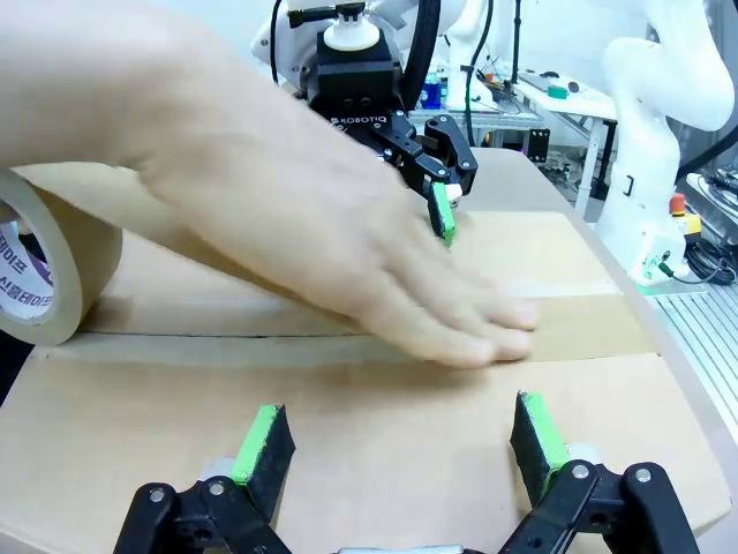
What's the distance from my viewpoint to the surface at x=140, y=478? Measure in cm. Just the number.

15.1

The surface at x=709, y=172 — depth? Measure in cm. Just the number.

81.8

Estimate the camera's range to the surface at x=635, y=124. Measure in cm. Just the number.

51.2

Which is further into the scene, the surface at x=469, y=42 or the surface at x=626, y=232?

surface at x=469, y=42

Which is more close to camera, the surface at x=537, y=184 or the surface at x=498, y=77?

surface at x=537, y=184

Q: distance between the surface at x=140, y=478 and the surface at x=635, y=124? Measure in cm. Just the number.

70.4

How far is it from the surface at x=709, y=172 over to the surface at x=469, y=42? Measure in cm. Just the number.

100.8

